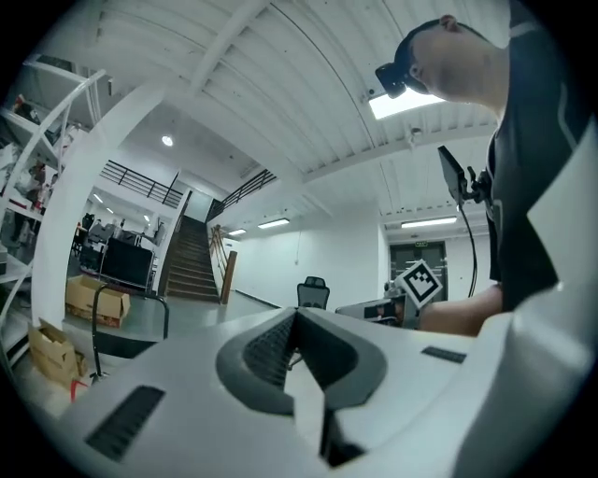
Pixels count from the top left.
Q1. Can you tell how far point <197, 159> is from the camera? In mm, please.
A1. I'd estimate 5303 millimetres.

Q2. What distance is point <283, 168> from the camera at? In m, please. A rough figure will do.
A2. Around 2.08 metres.

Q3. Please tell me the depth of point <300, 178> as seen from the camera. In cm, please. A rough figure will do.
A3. I'd estimate 233 centimetres.

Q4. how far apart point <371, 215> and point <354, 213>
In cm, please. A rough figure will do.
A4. approx 38 centimetres

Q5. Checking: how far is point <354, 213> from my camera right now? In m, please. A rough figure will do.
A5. That's 2.91 metres.

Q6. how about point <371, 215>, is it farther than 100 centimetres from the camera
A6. Yes.

